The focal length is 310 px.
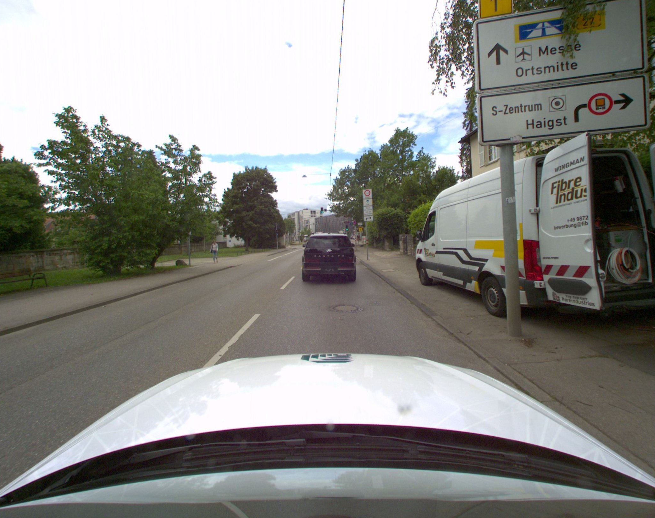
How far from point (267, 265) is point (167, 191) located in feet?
24.5

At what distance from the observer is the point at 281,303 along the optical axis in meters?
7.34

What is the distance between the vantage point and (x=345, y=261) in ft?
32.5

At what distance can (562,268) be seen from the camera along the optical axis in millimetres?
3935

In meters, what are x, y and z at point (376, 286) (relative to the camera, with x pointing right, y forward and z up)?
(1.49, 9.46, -0.82)

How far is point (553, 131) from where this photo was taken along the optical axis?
13.4 ft

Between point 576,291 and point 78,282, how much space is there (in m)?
16.7

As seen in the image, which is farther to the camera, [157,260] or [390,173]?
[390,173]

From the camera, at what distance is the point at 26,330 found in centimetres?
649

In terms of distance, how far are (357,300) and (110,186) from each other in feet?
39.5

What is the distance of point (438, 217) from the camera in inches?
301

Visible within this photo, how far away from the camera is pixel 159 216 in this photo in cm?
1592

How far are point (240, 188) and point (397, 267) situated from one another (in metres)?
31.1

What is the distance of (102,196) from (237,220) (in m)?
31.9

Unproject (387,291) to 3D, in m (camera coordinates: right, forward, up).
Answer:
(1.65, 8.66, -0.86)

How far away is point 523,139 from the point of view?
4165 millimetres

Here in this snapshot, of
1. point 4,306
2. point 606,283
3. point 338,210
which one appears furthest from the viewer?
point 338,210

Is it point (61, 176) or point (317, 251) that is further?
point (61, 176)

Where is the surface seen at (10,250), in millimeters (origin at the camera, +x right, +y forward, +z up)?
(-16944, 16147, 494)

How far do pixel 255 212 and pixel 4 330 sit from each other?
1354 inches

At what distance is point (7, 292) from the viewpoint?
11.1 metres

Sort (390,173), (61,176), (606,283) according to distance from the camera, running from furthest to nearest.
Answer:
(390,173)
(61,176)
(606,283)
